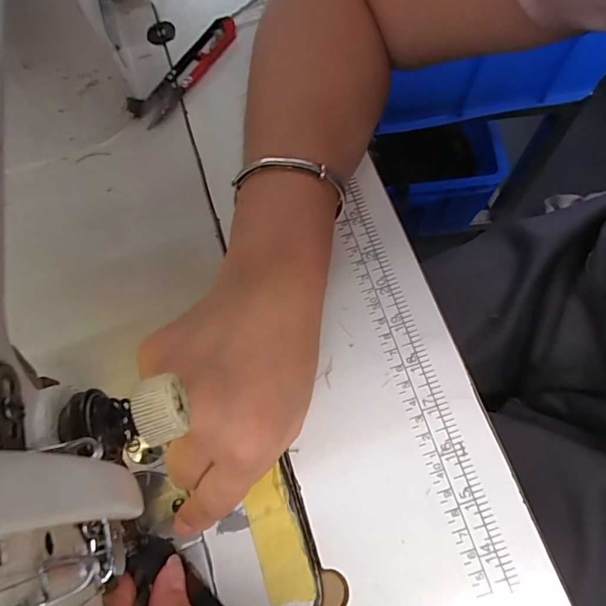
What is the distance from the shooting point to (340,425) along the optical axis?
0.25 meters

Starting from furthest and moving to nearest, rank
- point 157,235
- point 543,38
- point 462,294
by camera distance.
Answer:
point 462,294 > point 157,235 > point 543,38

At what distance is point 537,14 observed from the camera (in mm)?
235

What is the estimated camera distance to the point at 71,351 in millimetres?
280

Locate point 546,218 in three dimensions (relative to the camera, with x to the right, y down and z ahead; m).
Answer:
(0.252, -0.087, 0.471)

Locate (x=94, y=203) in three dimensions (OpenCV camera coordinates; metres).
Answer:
(-0.143, -0.068, 0.316)

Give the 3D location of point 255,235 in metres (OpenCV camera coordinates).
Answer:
(-0.023, -0.033, 0.226)

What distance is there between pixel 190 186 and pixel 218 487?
0.21 meters

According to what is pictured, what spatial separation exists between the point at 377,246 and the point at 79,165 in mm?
215

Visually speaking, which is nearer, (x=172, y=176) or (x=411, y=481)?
(x=411, y=481)

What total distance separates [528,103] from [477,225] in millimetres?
358

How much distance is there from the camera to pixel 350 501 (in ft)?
0.79

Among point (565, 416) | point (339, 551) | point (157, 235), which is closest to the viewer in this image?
point (339, 551)

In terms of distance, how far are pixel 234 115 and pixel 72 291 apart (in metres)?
0.17

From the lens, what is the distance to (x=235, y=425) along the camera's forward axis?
0.18m

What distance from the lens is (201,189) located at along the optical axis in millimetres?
317

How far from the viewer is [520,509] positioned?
23.1 centimetres

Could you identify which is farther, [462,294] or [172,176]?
[462,294]

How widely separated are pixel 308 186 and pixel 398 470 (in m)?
0.16

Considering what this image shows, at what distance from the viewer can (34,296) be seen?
0.966 ft

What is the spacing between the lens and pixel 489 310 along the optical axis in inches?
16.79

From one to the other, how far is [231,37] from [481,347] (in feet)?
1.09

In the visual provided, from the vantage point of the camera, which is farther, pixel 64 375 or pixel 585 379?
pixel 585 379
